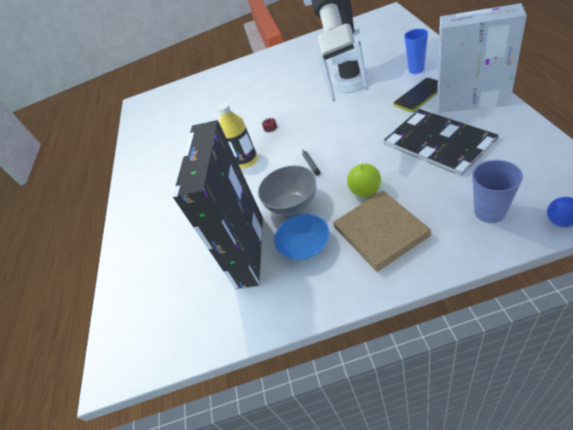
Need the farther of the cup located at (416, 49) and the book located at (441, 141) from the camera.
That would be the cup.
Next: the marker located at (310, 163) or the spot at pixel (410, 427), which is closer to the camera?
The spot at pixel (410, 427) is nearer.
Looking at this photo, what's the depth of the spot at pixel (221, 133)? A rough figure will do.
About 74cm.
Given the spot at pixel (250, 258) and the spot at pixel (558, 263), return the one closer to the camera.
I'd say the spot at pixel (250, 258).
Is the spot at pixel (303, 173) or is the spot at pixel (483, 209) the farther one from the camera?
The spot at pixel (303, 173), it's more distant.
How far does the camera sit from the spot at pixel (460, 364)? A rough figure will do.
31cm or so.
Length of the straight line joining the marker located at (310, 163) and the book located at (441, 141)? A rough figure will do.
Straight line: 32cm.
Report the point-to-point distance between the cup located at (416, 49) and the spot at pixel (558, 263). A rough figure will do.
The distance is about 88cm.
